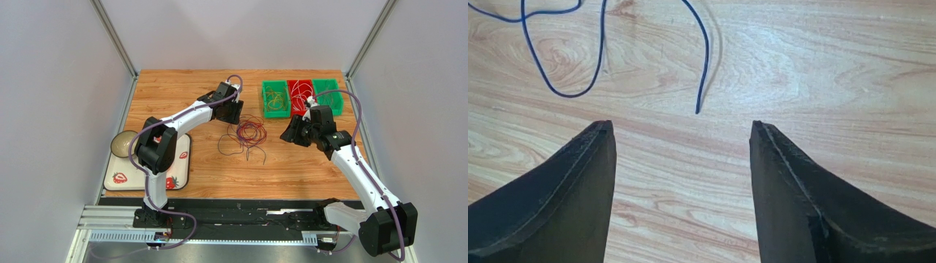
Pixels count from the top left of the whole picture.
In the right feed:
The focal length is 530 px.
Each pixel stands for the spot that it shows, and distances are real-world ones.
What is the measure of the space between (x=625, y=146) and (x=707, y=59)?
9.0cm

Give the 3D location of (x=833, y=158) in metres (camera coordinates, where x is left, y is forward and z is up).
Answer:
(-0.071, 0.292, -0.014)

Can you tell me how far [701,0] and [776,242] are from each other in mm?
215

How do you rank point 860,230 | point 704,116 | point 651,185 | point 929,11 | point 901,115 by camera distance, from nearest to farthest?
point 860,230 < point 929,11 < point 901,115 < point 704,116 < point 651,185

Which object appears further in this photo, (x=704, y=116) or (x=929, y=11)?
(x=704, y=116)

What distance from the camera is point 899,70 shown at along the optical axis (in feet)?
0.862

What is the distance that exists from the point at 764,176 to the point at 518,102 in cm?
31.1

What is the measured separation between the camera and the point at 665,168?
1.131 ft

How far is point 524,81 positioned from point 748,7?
185mm

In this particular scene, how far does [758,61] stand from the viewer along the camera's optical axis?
11.59 inches

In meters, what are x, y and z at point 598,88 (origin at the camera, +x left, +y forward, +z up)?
(0.070, 0.351, 0.029)

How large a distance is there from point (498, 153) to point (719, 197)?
193 millimetres

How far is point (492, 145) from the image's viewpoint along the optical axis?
41.6 cm

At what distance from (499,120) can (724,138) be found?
19.2 centimetres

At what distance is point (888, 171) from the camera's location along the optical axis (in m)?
0.280

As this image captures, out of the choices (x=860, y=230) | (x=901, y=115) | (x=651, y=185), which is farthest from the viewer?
(x=651, y=185)

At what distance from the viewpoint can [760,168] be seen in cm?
12.9

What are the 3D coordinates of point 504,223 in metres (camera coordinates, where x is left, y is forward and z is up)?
(0.030, 0.079, -0.014)

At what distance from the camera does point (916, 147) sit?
271mm

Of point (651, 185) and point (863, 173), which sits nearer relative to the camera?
point (863, 173)

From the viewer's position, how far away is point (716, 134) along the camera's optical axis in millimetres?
321

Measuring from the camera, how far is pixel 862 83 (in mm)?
273

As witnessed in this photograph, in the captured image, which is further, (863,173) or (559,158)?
(863,173)
